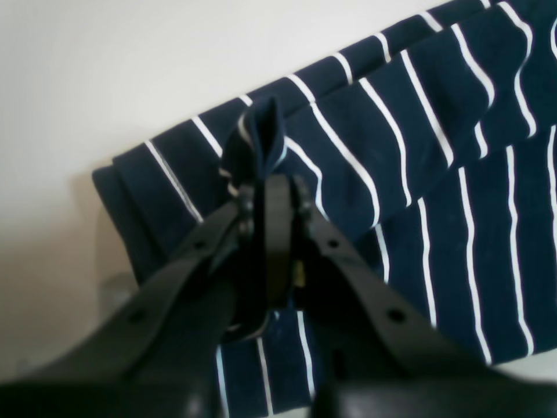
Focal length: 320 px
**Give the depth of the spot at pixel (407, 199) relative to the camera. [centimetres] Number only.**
16.9

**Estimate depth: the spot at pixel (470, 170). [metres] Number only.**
0.182

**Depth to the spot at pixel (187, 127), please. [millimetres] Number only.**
163

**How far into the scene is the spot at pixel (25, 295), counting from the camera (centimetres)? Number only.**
17.2

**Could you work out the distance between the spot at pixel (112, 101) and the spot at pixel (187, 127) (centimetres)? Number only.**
4.1

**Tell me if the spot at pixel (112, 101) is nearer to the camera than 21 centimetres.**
yes

